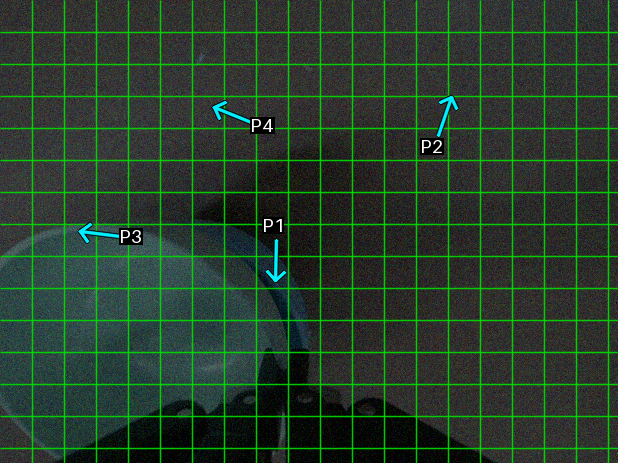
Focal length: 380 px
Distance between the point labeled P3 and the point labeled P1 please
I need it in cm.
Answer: 8.3
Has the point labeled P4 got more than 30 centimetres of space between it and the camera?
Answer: No.
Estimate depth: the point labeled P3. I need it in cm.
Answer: 15.0
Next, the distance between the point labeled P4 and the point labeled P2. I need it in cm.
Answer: 12.2
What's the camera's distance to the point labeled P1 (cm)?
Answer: 17.0
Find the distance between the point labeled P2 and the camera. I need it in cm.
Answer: 17.7
